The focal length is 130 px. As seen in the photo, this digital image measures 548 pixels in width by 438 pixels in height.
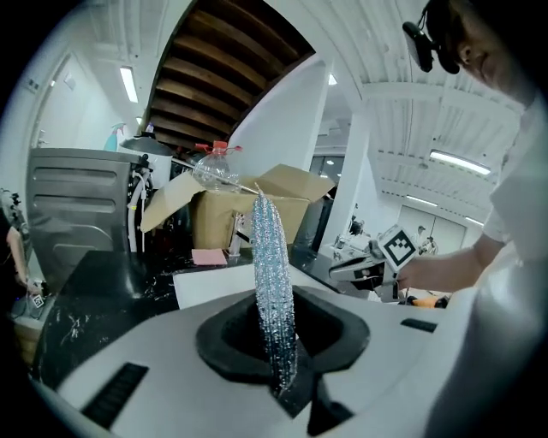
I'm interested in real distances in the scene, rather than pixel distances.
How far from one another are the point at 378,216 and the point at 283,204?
5307mm

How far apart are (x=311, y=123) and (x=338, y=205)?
3.424 feet

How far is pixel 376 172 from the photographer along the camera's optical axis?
312.4 centimetres

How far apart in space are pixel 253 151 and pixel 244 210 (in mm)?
1340

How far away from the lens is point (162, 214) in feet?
1.058

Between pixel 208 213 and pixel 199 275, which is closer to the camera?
pixel 199 275

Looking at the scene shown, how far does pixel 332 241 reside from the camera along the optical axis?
1614 millimetres

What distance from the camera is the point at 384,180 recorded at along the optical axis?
353.0 cm

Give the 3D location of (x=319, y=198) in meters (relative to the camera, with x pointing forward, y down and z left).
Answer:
(0.754, -0.141, -0.266)

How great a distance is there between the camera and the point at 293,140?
3.534 feet

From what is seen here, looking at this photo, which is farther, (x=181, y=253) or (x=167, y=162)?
(x=167, y=162)

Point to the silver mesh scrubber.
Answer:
[271,274]

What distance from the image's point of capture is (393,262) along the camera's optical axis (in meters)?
0.189

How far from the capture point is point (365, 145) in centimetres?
134.0

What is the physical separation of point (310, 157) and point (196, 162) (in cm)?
113.6

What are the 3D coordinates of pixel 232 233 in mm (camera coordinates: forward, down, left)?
(458, 44, 160)

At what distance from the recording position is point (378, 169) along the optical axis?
3.043m

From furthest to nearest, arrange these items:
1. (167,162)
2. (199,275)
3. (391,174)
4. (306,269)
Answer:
(391,174)
(167,162)
(306,269)
(199,275)
